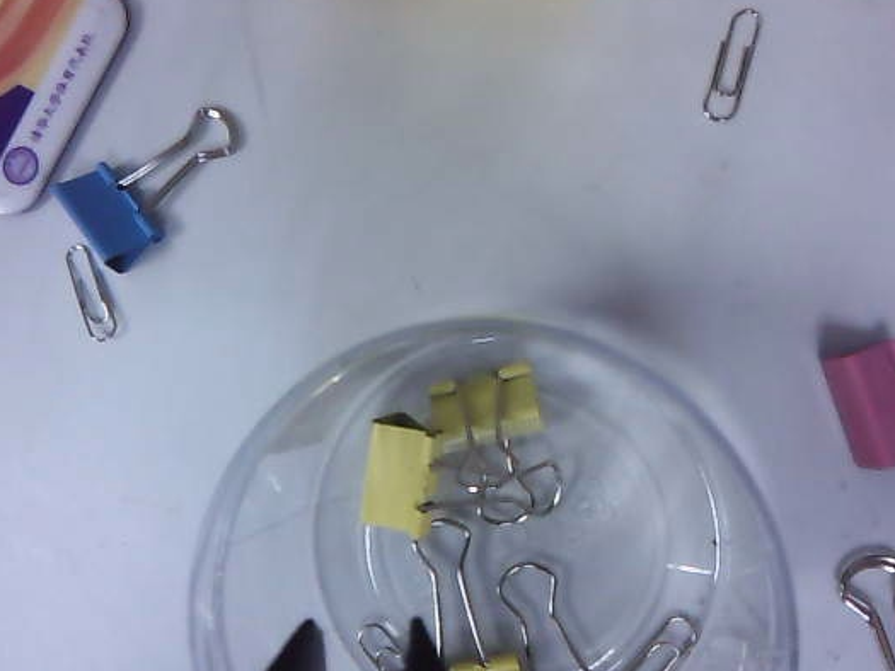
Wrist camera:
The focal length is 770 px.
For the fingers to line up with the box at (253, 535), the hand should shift 41 mm left.
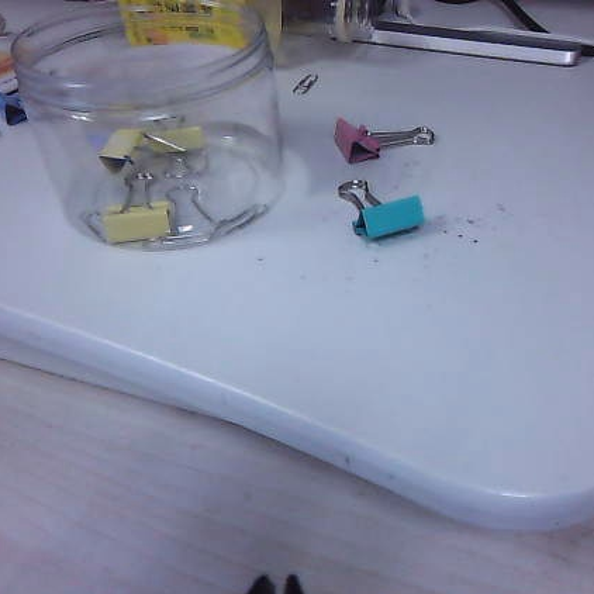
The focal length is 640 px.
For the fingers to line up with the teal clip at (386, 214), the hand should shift 23 mm right.
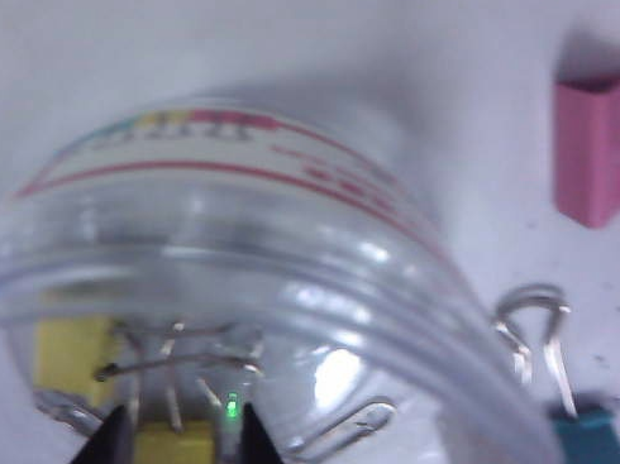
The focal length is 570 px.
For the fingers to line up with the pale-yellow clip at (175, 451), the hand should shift 7 mm left.
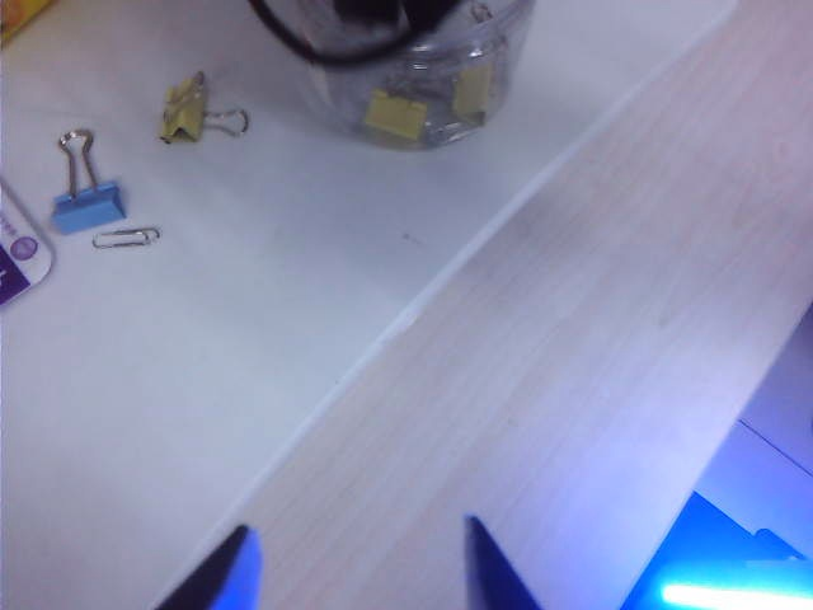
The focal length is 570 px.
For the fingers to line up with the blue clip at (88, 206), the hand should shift 130 mm left.
